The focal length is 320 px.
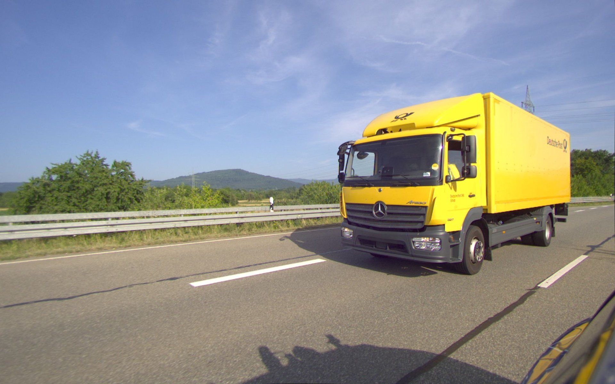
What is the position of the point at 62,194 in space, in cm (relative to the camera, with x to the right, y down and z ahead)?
(-2660, 63, 3507)

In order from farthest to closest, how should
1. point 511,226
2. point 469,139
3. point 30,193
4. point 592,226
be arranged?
point 30,193
point 592,226
point 511,226
point 469,139

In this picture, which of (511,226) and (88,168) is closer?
(511,226)

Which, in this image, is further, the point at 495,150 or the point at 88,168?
the point at 88,168

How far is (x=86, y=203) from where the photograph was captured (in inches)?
1396

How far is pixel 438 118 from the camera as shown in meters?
5.74

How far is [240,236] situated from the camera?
10.2m

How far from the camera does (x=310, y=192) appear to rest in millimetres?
33507

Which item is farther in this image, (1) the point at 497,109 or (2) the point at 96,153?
(2) the point at 96,153

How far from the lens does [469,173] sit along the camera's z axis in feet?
18.8

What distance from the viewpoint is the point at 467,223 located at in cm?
559

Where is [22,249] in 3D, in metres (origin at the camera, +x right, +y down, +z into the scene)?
(-6.56, 1.38, 7.42)

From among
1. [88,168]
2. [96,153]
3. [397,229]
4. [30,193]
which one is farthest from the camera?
[96,153]

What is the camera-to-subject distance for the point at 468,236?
5.53m

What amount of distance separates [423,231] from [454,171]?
113cm

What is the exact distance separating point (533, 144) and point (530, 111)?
93cm

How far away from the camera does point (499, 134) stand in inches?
245

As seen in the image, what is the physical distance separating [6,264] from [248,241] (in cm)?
526

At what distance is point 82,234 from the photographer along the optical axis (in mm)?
8372

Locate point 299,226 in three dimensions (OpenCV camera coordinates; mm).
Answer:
(-158, 1435, 12322)

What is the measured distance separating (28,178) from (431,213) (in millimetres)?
44592

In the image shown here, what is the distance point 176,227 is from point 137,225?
122 centimetres

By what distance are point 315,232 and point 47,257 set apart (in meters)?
7.30
